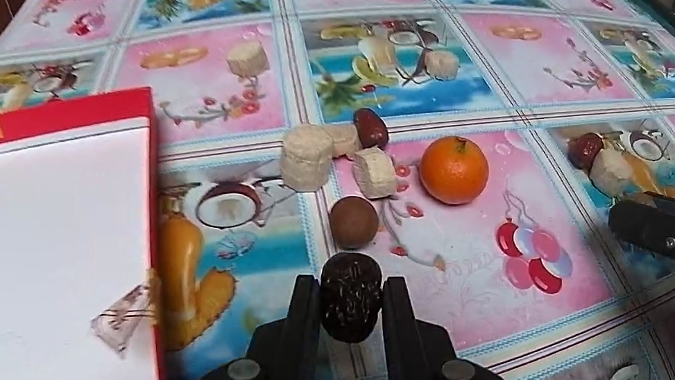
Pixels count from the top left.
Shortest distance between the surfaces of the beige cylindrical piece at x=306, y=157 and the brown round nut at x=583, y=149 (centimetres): 14.8
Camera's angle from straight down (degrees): 39
